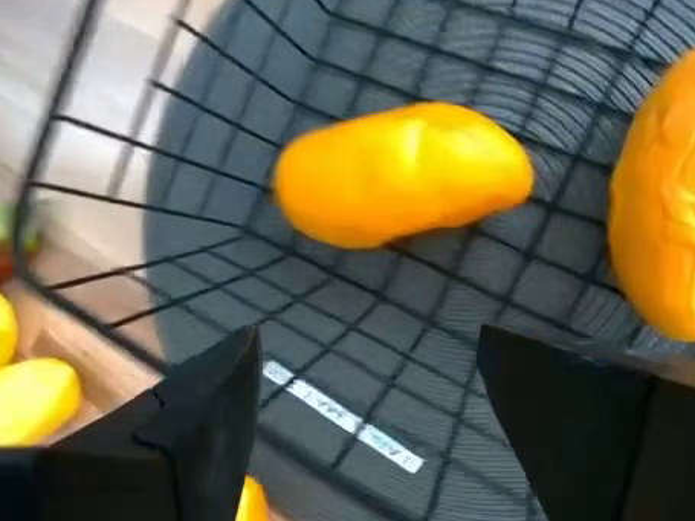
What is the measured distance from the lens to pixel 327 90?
0.275 meters

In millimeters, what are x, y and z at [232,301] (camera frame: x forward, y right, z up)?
(288, -67, -24)

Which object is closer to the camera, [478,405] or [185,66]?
[478,405]

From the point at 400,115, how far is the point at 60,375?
24.9 centimetres

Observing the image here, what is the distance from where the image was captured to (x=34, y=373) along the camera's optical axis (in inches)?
11.29

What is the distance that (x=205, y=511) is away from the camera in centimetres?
6.8

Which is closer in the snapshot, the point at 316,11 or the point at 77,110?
the point at 316,11

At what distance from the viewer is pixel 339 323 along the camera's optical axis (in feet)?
0.891

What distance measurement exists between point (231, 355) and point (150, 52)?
0.285 metres

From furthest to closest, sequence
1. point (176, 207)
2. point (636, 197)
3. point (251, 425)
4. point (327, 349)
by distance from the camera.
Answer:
point (176, 207) → point (327, 349) → point (636, 197) → point (251, 425)

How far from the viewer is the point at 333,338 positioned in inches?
10.71

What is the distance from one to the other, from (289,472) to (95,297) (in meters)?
0.166

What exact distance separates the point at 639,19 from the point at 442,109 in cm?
10.8

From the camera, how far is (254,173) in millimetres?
286

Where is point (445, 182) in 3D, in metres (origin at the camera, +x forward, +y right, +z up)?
(0.205, 0.040, 0.032)

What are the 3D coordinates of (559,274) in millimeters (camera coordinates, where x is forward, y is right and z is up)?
(244, 103, -7)

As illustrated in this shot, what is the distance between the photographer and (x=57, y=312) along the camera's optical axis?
321mm

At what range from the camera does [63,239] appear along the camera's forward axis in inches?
12.62

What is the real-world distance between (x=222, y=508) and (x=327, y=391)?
0.200 metres

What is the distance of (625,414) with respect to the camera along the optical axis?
6.5cm

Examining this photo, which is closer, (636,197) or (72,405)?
(636,197)

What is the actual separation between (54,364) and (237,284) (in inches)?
4.96

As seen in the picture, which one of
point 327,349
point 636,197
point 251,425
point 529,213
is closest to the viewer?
point 251,425
